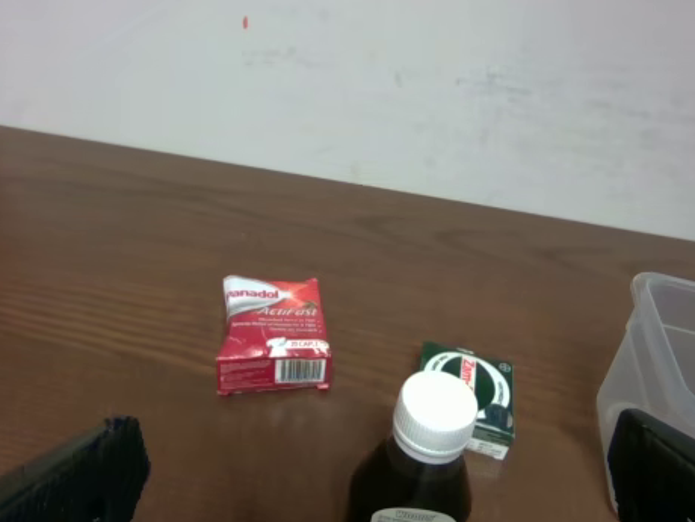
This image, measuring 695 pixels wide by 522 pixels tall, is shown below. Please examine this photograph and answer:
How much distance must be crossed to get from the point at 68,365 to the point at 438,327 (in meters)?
0.265

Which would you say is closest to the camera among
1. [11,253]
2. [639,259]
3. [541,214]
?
[11,253]

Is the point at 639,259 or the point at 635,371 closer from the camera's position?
the point at 635,371

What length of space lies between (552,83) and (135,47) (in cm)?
46.4

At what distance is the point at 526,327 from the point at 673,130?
0.308m

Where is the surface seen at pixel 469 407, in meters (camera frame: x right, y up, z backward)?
(0.045, -0.054, -0.178)

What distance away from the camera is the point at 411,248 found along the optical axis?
0.498 m

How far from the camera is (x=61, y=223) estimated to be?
0.465 m

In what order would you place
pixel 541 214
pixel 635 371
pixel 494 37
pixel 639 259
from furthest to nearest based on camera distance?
pixel 541 214
pixel 639 259
pixel 494 37
pixel 635 371

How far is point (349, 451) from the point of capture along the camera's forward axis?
0.942 feet

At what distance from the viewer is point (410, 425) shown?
0.570ft

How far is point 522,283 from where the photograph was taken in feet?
1.534

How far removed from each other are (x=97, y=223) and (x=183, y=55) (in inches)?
8.64

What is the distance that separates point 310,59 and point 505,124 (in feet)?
0.747

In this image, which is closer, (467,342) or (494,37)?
(467,342)

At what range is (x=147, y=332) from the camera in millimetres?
355

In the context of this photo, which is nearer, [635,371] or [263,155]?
[635,371]

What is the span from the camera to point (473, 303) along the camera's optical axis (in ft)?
1.406

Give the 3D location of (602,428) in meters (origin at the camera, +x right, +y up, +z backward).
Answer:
(0.168, -0.111, -0.315)

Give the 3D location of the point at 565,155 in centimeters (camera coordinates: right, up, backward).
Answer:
(25.1, 12.1, -55.2)

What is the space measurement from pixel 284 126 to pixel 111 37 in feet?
0.704

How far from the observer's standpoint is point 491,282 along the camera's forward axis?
0.462 metres

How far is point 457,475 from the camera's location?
18.5 cm
